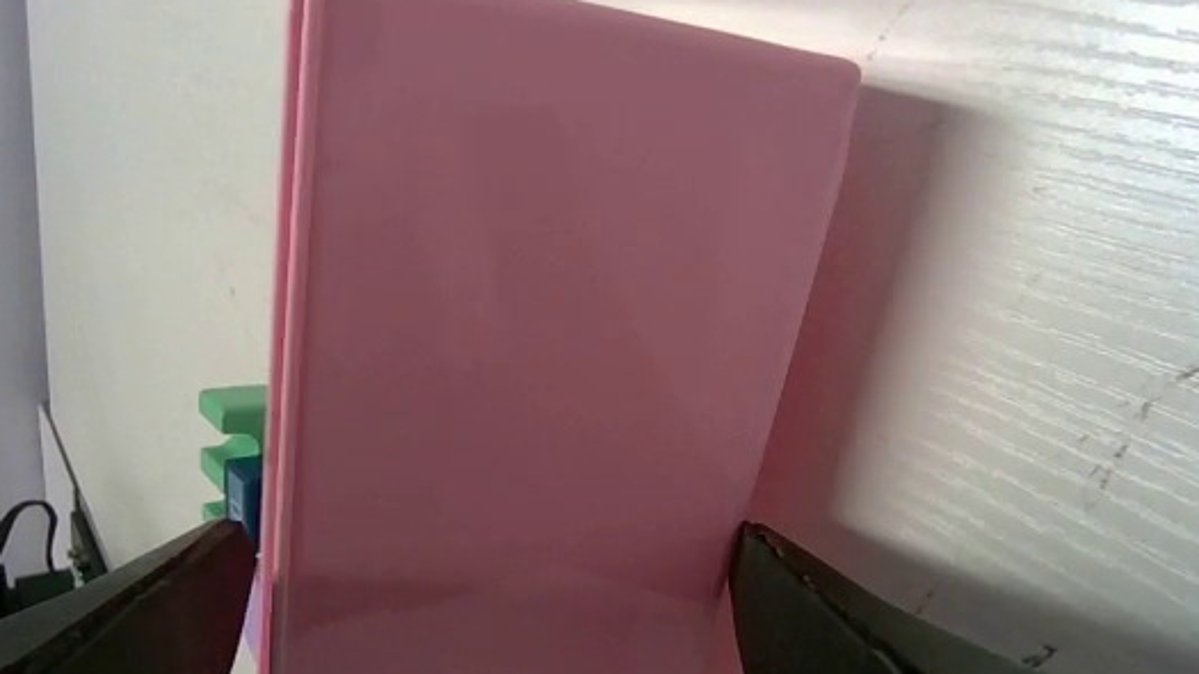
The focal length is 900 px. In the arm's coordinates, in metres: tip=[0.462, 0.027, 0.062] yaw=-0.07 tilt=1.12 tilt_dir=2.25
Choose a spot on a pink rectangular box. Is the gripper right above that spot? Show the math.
Pink rectangular box: at (560, 206)
Where the gripper would land: (490, 542)
Gap right in the picture: about 0.026 m
Gap up in the picture: about 0.052 m
Picture right, in the arm's axes = (cos(yaw), sin(yaw)) = (cos(-0.07), sin(-0.07)) = (0.998, -0.070)
Picture up, in the arm's axes = (-sin(yaw), cos(yaw)) = (0.070, 0.998)
Move = gap right * picture right + gap up * picture up = 0.026 * (0.998, -0.070) + 0.052 * (0.070, 0.998) = (0.030, 0.050) m
Target = tip + move = (0.462, 0.027) + (0.030, 0.050) = (0.492, 0.077) m
Distance to move = sqrt(0.030^2 + 0.050^2) = 0.058 m
Lined up (within 0.02 m)? 0.058 >= 0.02, so no
